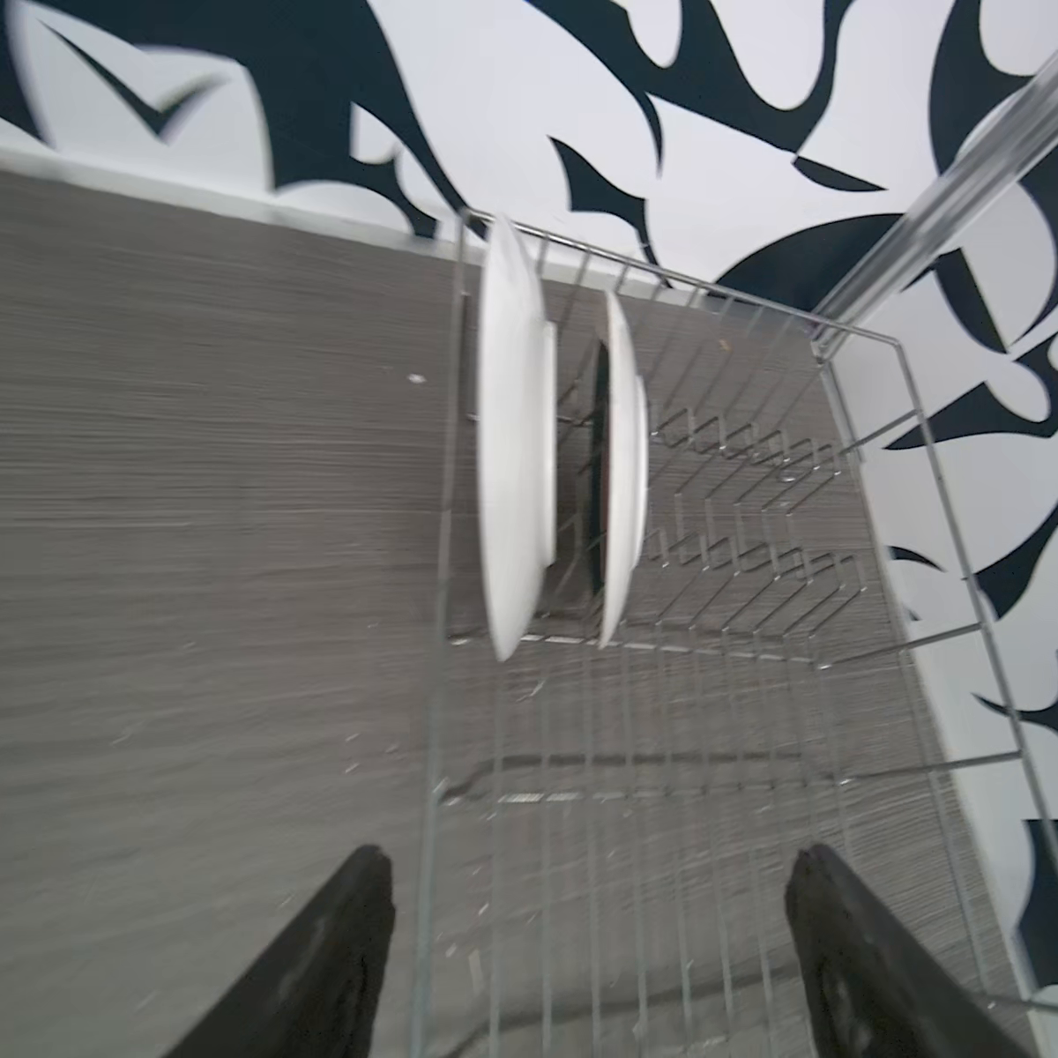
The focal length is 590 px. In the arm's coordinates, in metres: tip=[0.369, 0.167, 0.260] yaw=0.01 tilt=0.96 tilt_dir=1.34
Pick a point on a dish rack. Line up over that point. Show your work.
Dish rack: at (637, 773)
Spot straight below the gripper: (433, 853)
Offset right in the picture ≈ 0.117 m
Offset up in the picture ≈ 0.039 m
Picture right, in the arm's axes = (cos(yaw), sin(yaw)) = (cos(0.01), sin(0.01)) = (1.000, 0.010)
Picture up, in the arm's axes = (-sin(yaw), cos(yaw)) = (-0.010, 1.000)
Move = offset right * picture right + offset up * picture up = 0.117 * (1.000, 0.010) + 0.039 * (-0.010, 1.000) = (0.117, 0.040) m
Target = tip + move = (0.369, 0.167) + (0.117, 0.040) = (0.486, 0.207) m
Distance to move = sqrt(0.117^2 + 0.040^2) = 0.124 m
Lined up to begin with (within 0.02 m)? 0.124 >= 0.02, so no
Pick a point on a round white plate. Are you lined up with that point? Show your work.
Round white plate: at (514, 332)
Spot straight below the gripper: (433, 853)
Offset right in the picture ≈ -0.007 m (measured in the arm's xy plane; from this camera angle, the point appears right of the landing spot)
Offset up in the picture ≈ 0.163 m
Picture right, in the arm's axes = (cos(yaw), sin(yaw)) = (cos(0.01), sin(0.01)) = (1.000, 0.010)
Picture up, in the arm's axes = (-sin(yaw), cos(yaw)) = (-0.010, 1.000)
Move = offset right * picture right + offset up * picture up = -0.007 * (1.000, 0.010) + 0.163 * (-0.010, 1.000) = (-0.009, 0.163) m
Target = tip + move = (0.369, 0.167) + (-0.009, 0.163) = (0.360, 0.330) m
Distance to move = sqrt((-0.009)^2 + 0.163^2) = 0.163 m
Lined up (within 0.02 m)? 0.163 >= 0.02, so no
